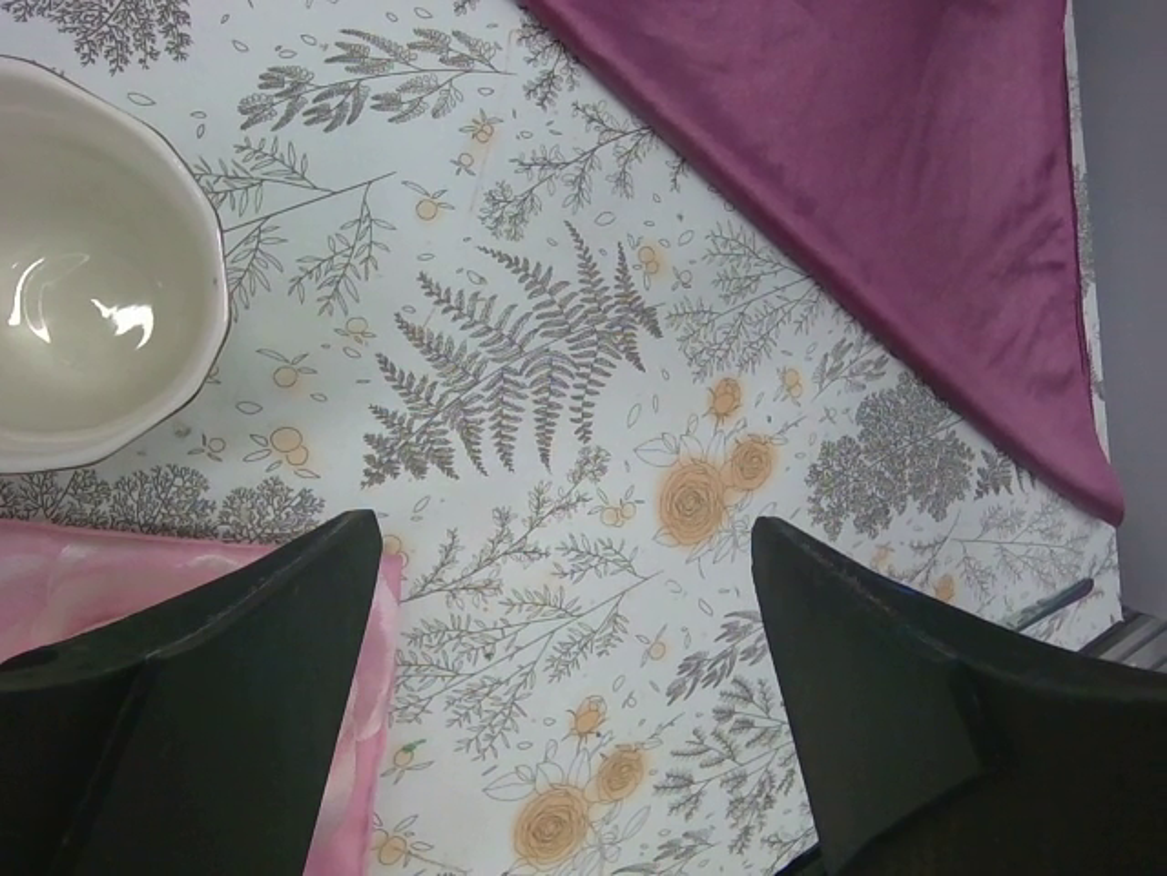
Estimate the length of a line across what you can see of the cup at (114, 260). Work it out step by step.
Physical span ≈ 7.3 cm
Endpoints: (114, 108), (114, 451)
Span in pixels = 451 - 108 = 343 px
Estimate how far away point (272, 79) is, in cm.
26.3
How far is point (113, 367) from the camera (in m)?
0.242
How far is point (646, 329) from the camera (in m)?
0.343
